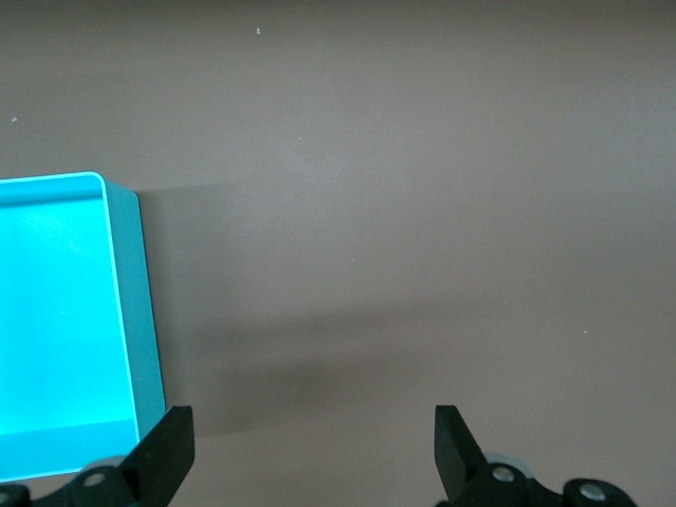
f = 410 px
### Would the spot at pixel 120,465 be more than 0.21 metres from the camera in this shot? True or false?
false

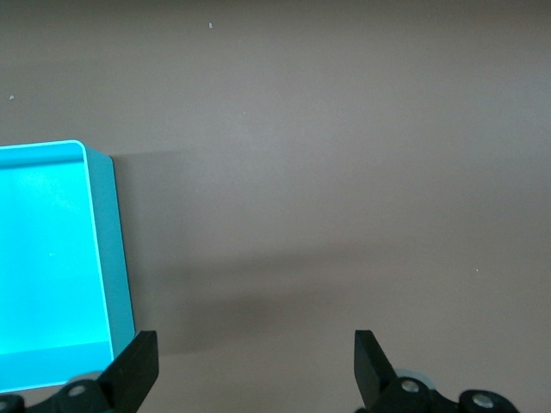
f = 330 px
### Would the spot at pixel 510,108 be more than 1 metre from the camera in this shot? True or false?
false

